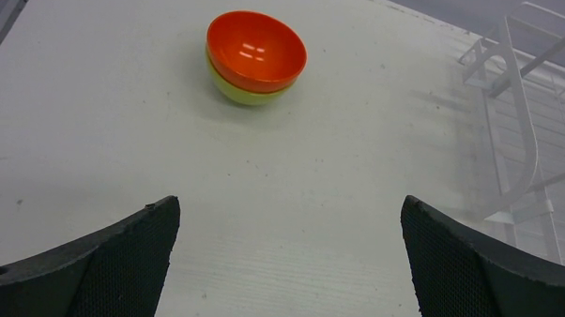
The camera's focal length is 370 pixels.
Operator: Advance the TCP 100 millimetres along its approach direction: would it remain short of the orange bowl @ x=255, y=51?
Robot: Yes
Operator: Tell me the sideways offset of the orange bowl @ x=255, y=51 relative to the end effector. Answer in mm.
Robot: 51 millimetres left
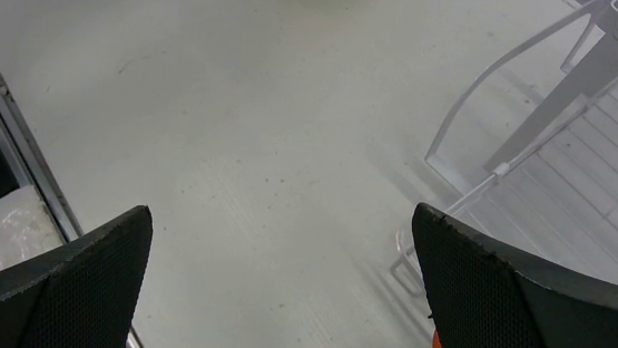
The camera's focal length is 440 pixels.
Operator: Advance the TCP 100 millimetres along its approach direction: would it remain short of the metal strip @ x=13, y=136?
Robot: Yes
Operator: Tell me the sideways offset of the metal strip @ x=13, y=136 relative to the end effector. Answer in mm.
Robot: 288 millimetres left
